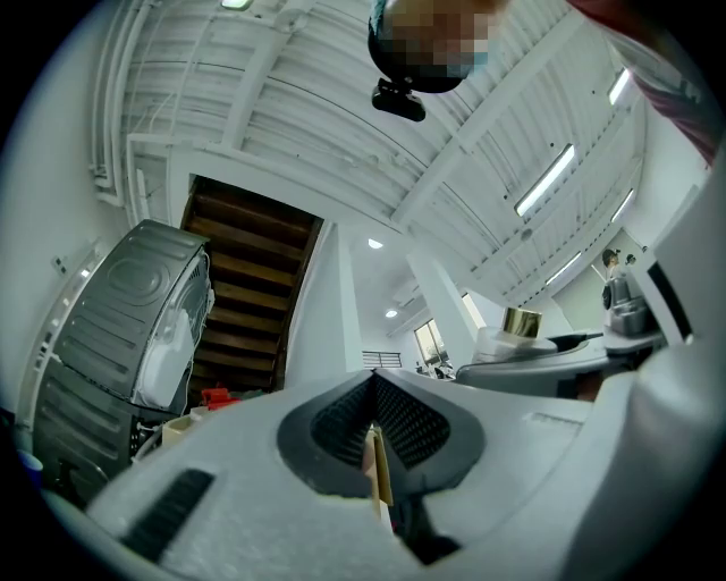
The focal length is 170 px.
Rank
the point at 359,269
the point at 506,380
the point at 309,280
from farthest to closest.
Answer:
1. the point at 359,269
2. the point at 309,280
3. the point at 506,380

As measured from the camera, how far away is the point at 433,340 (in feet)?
21.093

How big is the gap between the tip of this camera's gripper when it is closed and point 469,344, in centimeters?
124.5

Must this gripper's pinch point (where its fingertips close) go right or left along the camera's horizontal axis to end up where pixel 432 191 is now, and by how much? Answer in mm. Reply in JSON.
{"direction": "right", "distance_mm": 584}

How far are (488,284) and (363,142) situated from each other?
335.3 cm

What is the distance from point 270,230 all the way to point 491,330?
1794 mm

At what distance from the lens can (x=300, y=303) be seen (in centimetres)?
191.0

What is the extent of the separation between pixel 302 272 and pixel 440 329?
4.593 feet

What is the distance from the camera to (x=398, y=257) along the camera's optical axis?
4.983 meters

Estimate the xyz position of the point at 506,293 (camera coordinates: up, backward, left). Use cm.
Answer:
(-14.6, -372.5, -348.8)

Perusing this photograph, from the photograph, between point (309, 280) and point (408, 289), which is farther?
point (408, 289)

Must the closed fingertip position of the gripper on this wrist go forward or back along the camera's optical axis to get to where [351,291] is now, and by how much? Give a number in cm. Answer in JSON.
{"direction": "forward", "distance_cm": 93.2}

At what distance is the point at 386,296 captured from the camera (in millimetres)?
6338

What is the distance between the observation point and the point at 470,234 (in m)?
2.154

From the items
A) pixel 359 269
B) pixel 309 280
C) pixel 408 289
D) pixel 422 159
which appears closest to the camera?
pixel 422 159

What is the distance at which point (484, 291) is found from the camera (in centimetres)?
298.5

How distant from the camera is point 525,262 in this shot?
9.504 ft

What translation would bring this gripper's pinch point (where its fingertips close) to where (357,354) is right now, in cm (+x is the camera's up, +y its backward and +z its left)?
(-26.6, -67.4, 6.6)

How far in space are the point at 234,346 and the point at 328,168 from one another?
6.644 ft

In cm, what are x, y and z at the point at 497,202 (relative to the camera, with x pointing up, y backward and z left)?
(111.2, -180.4, -165.9)

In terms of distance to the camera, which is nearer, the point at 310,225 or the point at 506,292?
the point at 310,225

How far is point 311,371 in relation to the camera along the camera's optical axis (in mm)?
1091

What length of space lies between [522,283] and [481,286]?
1.822 m

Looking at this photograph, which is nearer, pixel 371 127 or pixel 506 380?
pixel 506 380

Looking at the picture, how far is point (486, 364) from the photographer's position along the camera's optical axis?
9.8 cm

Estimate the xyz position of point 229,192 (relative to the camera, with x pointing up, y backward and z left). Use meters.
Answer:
(0.892, -1.218, 1.310)

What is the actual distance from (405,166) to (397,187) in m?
0.227
